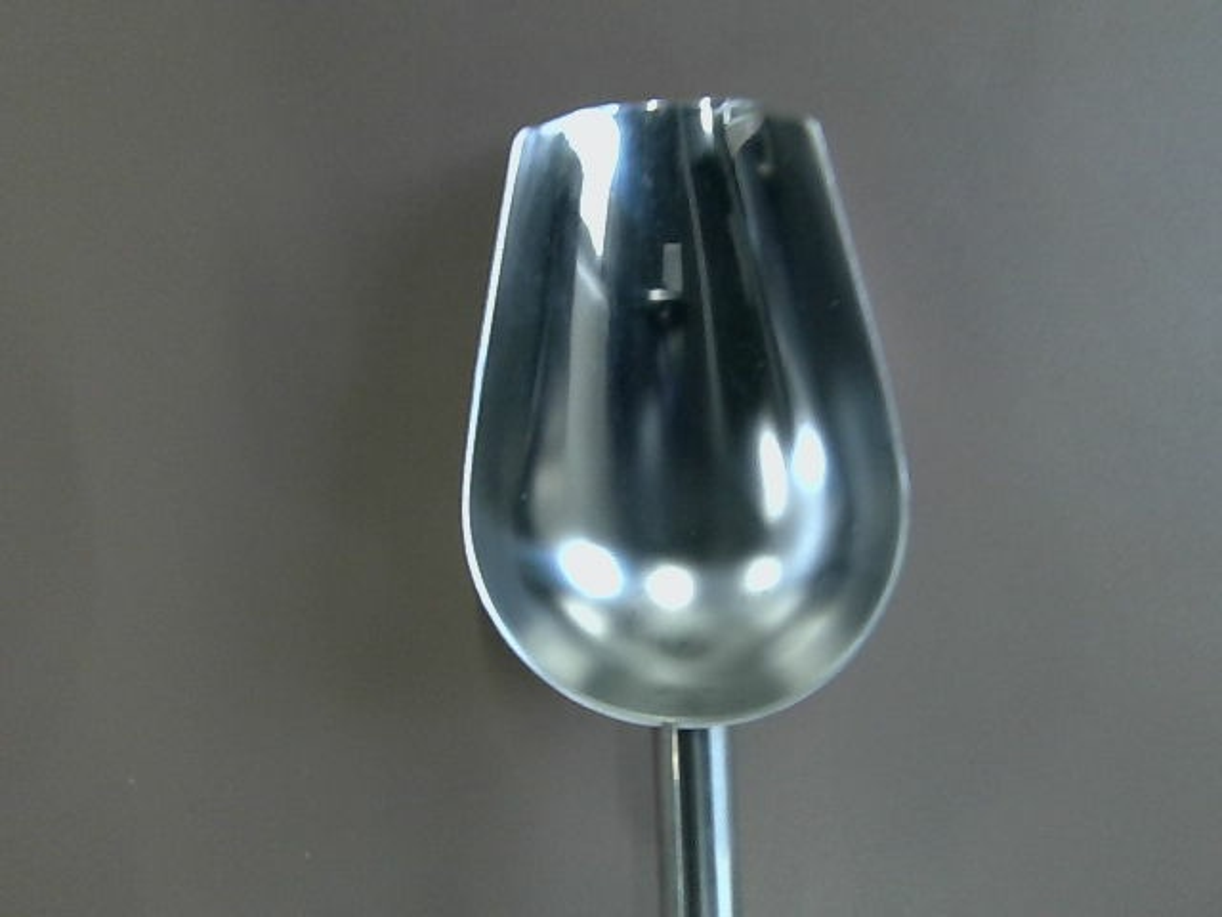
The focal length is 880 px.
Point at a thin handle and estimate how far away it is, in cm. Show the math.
Position in the image: (694, 755)
Endpoints: (661, 823), (729, 820)
Size in the image = √((729 − 661)² + (823 − 820)²) = 68 px
Actual size ≈ 1.9 cm
Distance from the camera = focal length × actual size / size in the image = 880 × 1.9 / 68 = 24.6 cm
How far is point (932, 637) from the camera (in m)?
0.245
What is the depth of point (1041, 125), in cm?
22.5
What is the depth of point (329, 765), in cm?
26.4
